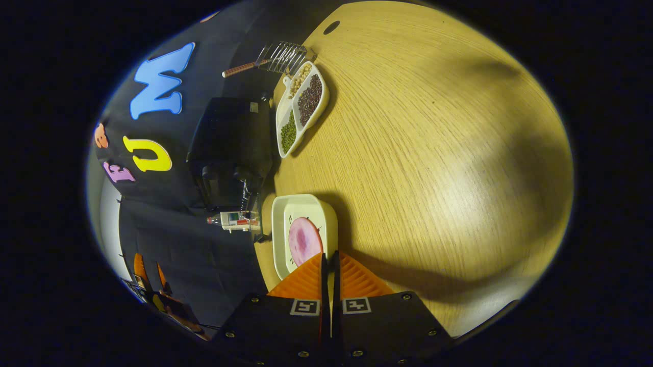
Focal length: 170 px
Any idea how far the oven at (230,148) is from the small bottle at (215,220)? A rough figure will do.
21 in
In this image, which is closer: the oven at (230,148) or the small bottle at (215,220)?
The oven
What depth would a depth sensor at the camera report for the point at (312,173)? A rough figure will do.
8 in
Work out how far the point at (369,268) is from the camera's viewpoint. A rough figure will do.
5 in
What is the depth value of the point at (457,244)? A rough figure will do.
3 in
